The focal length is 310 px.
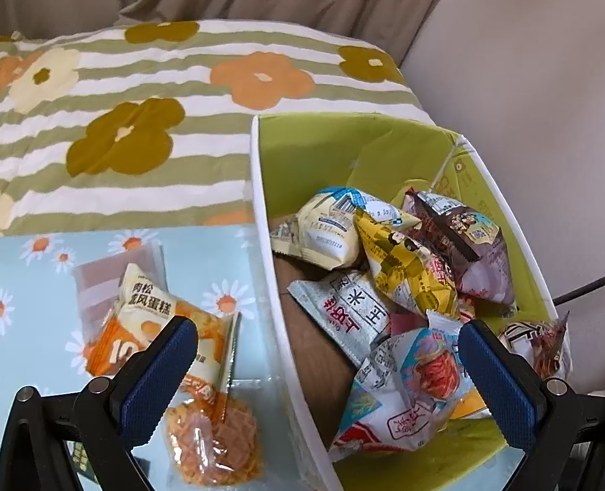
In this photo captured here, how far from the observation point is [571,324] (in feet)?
1.816

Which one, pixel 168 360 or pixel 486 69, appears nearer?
pixel 168 360

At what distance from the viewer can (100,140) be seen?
1.814 ft

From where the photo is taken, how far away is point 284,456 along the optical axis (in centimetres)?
23.6

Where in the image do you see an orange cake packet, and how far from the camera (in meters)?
[152, 321], 0.203 meters

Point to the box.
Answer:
(260, 236)

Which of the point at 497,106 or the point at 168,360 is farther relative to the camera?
the point at 497,106

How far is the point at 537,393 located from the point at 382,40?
1411 mm

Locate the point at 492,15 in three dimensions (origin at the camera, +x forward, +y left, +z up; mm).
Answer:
(649, -589, 735)

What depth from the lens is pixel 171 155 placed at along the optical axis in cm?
58.5

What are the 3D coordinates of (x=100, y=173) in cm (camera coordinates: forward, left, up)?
(51.8, 40.9, 13.7)

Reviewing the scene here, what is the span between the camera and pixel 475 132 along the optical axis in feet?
2.756

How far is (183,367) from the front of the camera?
0.319ft

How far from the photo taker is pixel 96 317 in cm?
23.1

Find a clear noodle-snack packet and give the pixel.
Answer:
(212, 437)

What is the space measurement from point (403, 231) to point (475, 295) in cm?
9.4

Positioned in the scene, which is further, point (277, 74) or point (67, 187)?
point (277, 74)

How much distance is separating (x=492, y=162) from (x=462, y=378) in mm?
859

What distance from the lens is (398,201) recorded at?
38.3cm

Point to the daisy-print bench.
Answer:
(16,287)

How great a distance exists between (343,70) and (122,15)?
0.906 metres
